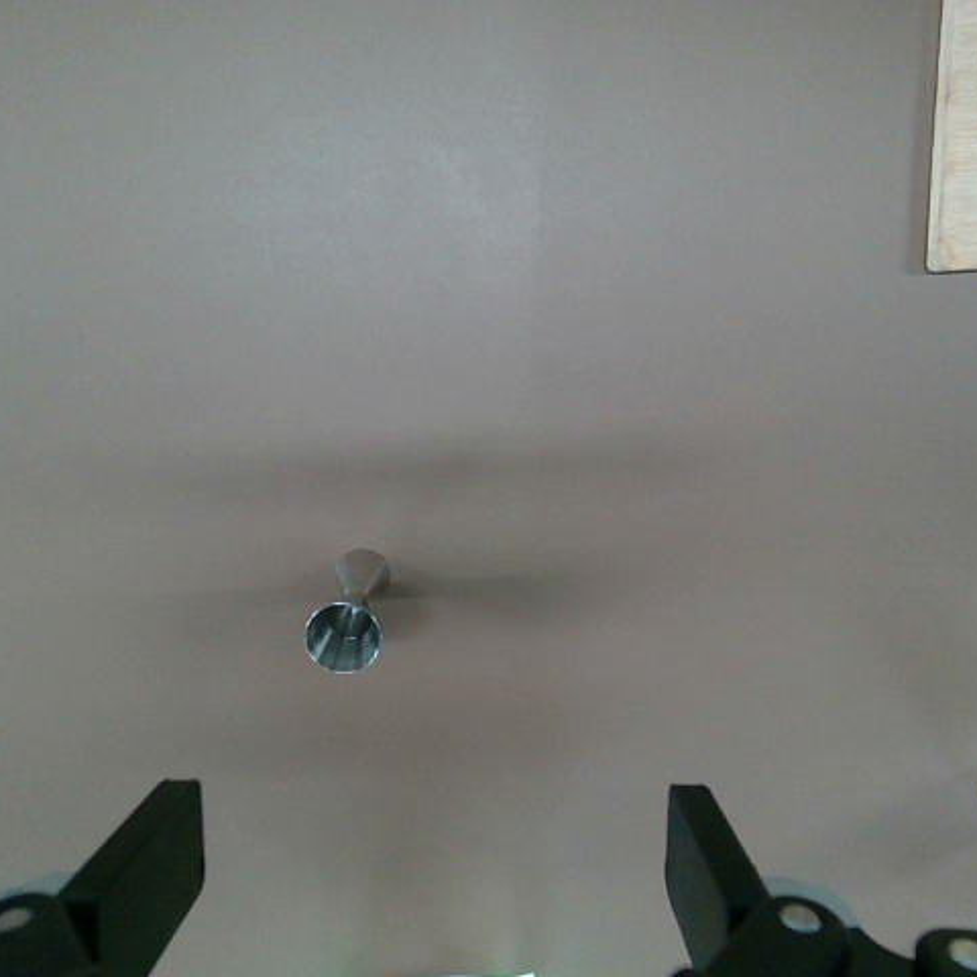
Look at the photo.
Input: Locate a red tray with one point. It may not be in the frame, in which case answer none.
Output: none
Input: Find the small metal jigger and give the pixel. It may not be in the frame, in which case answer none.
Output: (349, 617)
